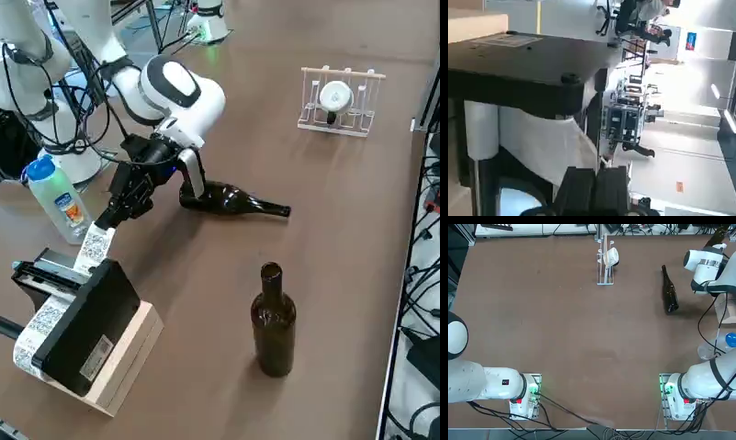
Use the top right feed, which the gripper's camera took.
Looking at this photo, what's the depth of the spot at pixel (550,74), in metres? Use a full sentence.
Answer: Relative to the camera, the spot at pixel (550,74) sits at a depth of 0.22 meters.
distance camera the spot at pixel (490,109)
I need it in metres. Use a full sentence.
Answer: Along the camera's viewing axis, the spot at pixel (490,109) is 0.25 meters out.
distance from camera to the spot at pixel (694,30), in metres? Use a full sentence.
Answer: The distance from the camera to the spot at pixel (694,30) is 6.35 meters.
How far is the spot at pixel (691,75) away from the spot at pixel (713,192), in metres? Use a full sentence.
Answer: Measured in 3D, the distance from the spot at pixel (691,75) to the spot at pixel (713,192) is 2.50 meters.
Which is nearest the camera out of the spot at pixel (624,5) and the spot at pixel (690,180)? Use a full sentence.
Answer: In this photo, of the spot at pixel (624,5) and the spot at pixel (690,180), the one closer to the camera is the spot at pixel (624,5).
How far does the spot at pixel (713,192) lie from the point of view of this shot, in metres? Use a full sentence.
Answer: The camera is separated from the spot at pixel (713,192) by 6.10 meters.
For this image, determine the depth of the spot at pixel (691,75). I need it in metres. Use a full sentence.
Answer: The distance from the camera to the spot at pixel (691,75) is 6.59 meters.
